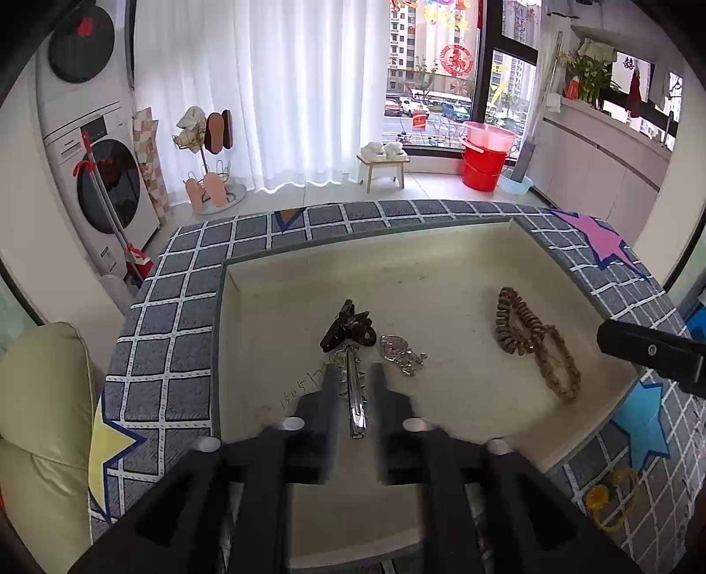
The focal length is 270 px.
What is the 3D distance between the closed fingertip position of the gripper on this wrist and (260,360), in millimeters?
78

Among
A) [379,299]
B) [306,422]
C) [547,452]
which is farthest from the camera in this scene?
[379,299]

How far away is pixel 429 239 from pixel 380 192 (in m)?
1.455

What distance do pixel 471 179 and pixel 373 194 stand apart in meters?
0.721

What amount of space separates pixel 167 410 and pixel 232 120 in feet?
5.572

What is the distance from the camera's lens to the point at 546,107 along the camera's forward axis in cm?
120.1

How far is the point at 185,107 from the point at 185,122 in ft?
0.710

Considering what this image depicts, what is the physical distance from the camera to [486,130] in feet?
4.536

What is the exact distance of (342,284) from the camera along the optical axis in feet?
0.730

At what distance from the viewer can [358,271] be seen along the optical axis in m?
0.230

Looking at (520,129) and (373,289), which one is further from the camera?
(520,129)

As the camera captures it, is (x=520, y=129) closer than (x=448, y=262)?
No

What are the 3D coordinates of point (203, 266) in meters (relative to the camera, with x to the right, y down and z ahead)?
(-0.155, -0.036, 0.245)

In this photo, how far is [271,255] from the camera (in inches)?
8.14

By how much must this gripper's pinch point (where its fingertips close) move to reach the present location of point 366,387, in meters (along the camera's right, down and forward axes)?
(0.006, 0.017, 0.028)

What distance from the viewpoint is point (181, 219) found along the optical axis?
4.654 ft

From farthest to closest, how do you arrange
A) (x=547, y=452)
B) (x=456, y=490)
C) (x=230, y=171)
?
(x=230, y=171), (x=547, y=452), (x=456, y=490)

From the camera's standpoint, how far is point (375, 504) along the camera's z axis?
11.4cm

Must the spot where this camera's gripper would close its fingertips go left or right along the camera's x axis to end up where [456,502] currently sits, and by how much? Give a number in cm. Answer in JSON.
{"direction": "right", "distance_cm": 2.4}

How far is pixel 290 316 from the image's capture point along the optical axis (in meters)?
0.200

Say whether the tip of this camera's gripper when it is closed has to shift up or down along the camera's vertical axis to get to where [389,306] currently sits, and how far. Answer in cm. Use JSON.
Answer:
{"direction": "up", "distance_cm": 3.1}

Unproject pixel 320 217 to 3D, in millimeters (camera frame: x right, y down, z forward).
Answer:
(-40, -95, 296)

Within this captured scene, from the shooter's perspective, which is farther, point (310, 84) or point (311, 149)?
point (311, 149)

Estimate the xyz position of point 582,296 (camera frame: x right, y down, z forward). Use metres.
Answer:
(0.204, -0.005, 0.182)

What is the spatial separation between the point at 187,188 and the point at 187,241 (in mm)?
1413

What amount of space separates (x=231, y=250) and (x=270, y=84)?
1.495 meters

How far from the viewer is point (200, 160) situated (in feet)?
4.465
